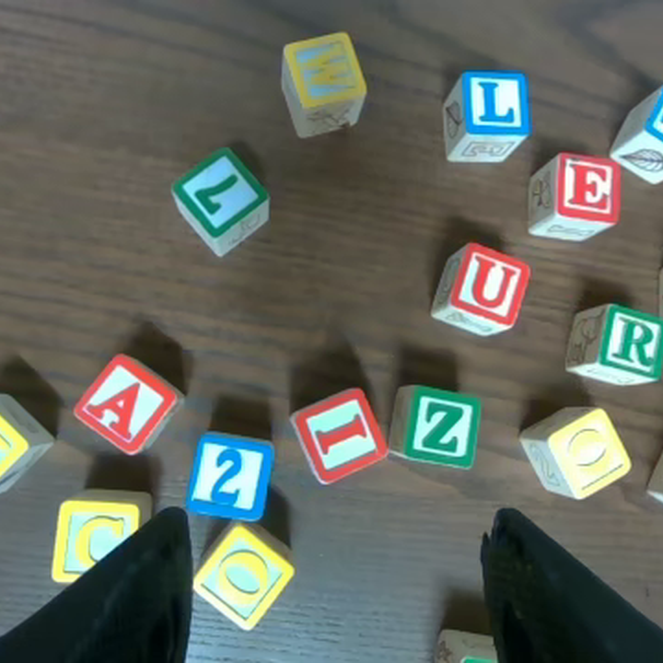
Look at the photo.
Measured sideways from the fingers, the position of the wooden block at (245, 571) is 0.033 m left.
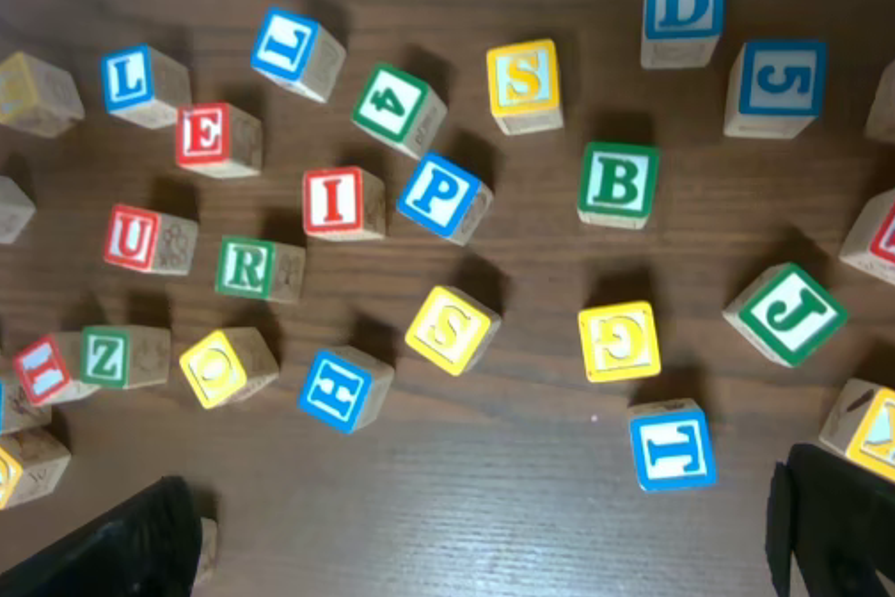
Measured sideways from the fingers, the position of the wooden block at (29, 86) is 0.243 m left.
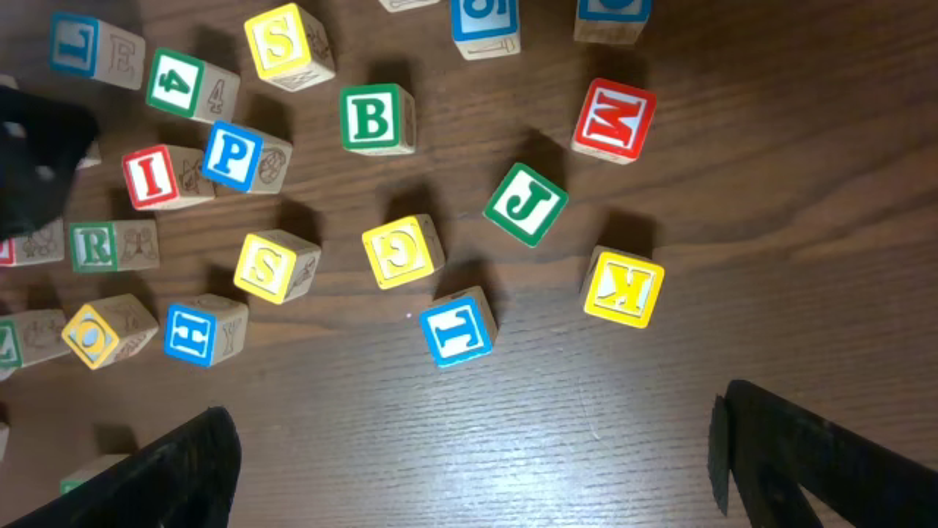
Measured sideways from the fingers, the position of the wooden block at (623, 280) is 0.073 m right.
